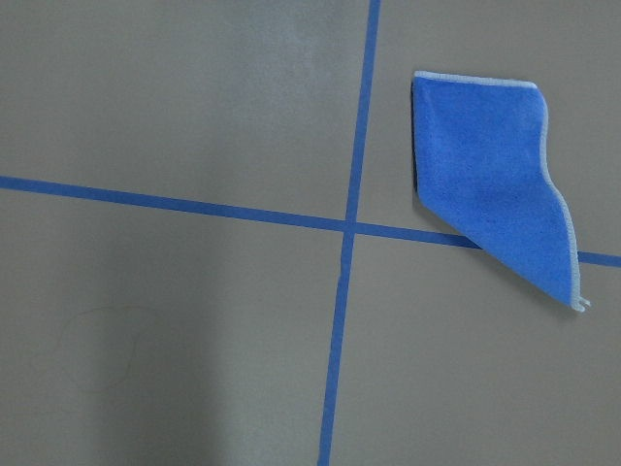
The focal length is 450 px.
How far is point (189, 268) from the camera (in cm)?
38.1
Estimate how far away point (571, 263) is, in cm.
40.1
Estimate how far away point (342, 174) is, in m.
0.400
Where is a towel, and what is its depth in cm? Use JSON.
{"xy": [483, 180], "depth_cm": 41.1}
